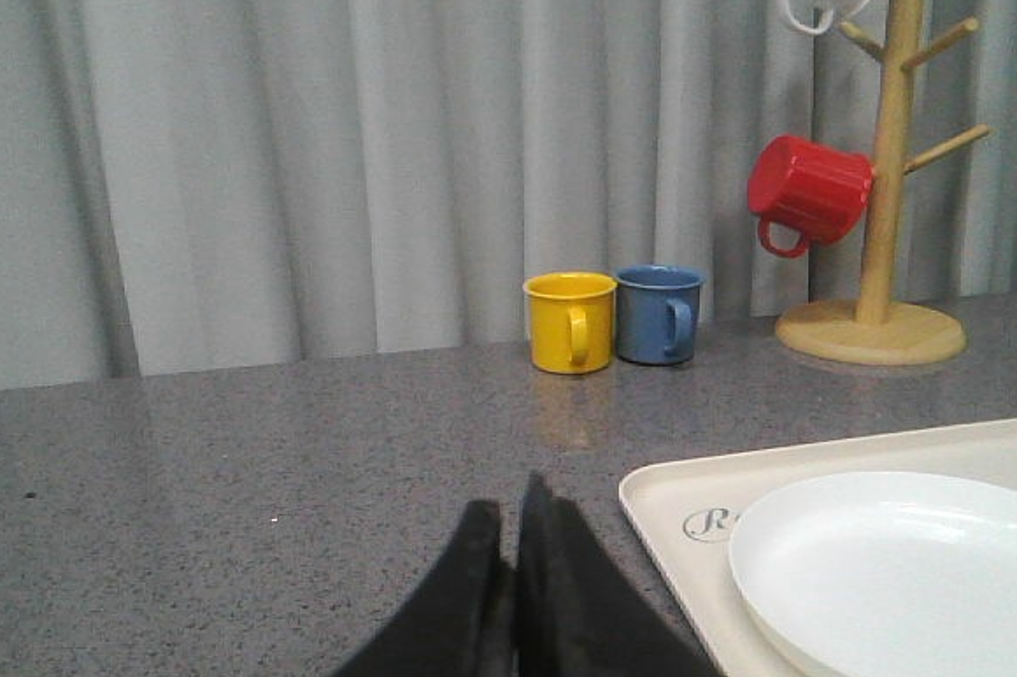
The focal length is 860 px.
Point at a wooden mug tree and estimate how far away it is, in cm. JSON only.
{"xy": [868, 332], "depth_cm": 72.9}
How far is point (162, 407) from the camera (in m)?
0.67
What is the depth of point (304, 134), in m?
0.71
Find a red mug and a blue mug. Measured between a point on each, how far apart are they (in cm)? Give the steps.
Red mug: at (810, 188), depth ≈ 66.0 cm
Blue mug: at (658, 297), depth ≈ 68.0 cm
Offset across the image ≈ 13.9 cm
Depth offset = 68.0 − 66.0 = 2.0 cm
Straight-line distance = √(offset across the image² + depth offset²) = √(13.9² + 2.0²) = 14.0 cm
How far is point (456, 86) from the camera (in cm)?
72.2
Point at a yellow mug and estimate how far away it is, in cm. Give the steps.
Position in the image: (568, 302)
Edge pixels: (530, 322), (612, 322)
Apparent size = 612 − 530 = 82 px
Actual size ≈ 6.7 cm
Distance from the camera = focal length × actual size / apparent size = 860 × 6.7 / 82 = 70.3 cm
